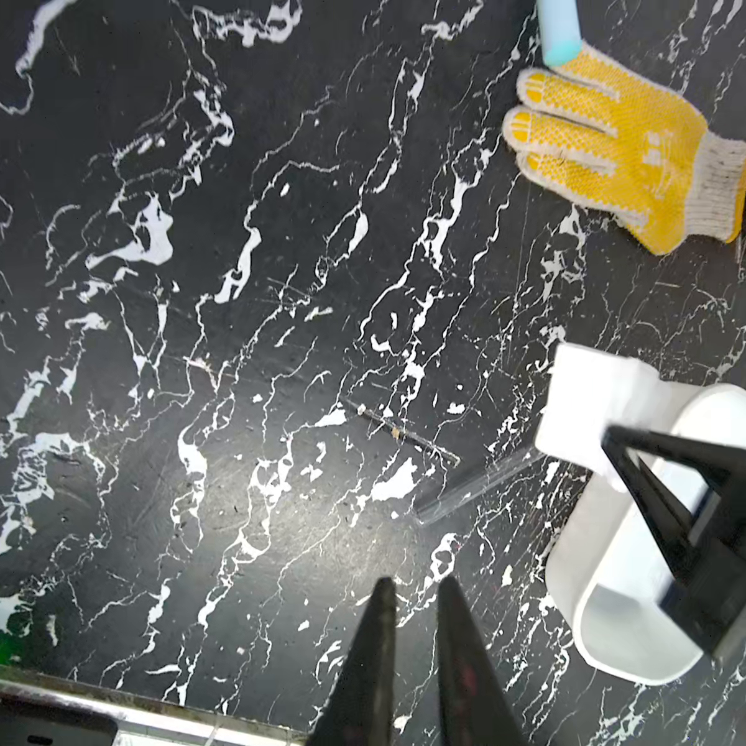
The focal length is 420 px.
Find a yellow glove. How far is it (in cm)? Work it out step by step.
Position in the image: (625, 151)
Edges: (596, 208), (668, 88)
Span in pixels = sqrt((668 - 596)^2 + (208 - 88)^2) = 140 px
Physical span: about 10.8 cm
Distance = focal length * physical span / span in pixels = 420 * 10.8 / 140 = 32.4 cm
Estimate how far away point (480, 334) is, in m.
0.333
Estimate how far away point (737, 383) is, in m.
0.422
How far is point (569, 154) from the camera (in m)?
0.308
